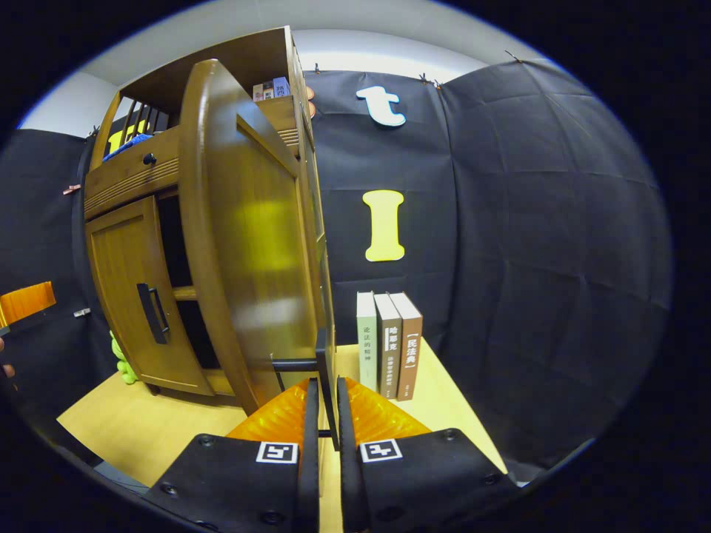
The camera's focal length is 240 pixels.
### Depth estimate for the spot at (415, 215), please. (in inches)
The depth is 37.8 inches.

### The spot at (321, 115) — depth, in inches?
Somewhere near 31.5 inches.

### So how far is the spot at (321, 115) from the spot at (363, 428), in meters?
That's roughly 1.082 meters.

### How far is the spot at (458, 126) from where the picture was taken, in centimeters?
Close to 84.6 centimeters.

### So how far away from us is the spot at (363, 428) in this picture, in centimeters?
Around 7.8 centimeters.

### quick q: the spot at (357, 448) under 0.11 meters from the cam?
yes

